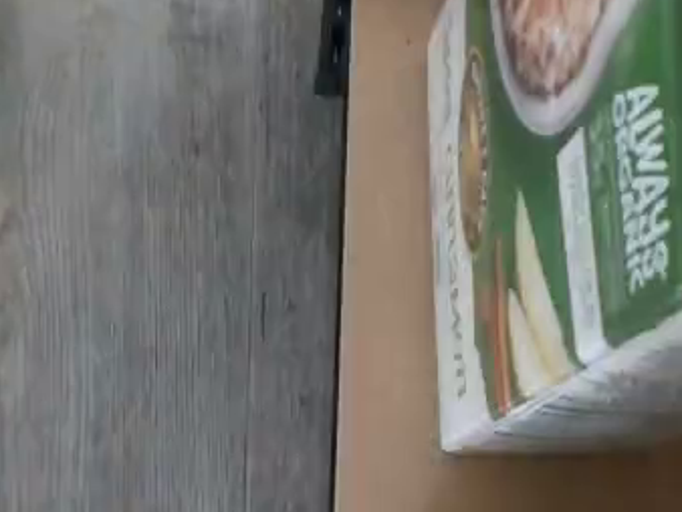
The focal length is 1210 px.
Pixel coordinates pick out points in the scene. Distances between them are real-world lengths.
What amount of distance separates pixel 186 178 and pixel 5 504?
0.13 meters

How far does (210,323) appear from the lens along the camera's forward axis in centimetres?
43.8

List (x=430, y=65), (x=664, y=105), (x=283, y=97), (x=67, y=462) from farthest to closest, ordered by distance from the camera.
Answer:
(x=283, y=97)
(x=67, y=462)
(x=430, y=65)
(x=664, y=105)

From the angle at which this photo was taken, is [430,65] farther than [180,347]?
No

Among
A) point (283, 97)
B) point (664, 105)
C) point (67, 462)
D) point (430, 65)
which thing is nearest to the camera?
point (664, 105)

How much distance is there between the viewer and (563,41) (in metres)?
0.21

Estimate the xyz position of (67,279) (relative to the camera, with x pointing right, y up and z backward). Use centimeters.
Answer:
(-9.5, -0.8, -44.1)

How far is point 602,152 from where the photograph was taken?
0.18 m

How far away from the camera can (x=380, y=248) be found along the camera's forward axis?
36.5 cm

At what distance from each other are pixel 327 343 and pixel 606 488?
0.13 meters

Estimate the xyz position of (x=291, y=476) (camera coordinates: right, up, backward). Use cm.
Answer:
(-1.7, -7.7, -42.4)

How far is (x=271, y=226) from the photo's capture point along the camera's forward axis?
44.9 cm

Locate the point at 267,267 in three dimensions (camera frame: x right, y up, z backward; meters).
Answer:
(-0.026, -0.004, -0.445)

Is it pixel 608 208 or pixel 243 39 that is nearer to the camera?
pixel 608 208

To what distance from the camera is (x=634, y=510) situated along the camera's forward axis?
342mm

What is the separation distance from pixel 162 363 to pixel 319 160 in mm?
94

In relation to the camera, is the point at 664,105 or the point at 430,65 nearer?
the point at 664,105

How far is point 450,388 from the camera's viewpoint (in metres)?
0.32

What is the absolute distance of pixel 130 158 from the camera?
1.489 feet

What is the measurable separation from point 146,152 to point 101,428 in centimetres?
10.1

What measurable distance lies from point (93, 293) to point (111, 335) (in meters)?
0.02

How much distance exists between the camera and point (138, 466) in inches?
16.66

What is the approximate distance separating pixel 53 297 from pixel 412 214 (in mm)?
143
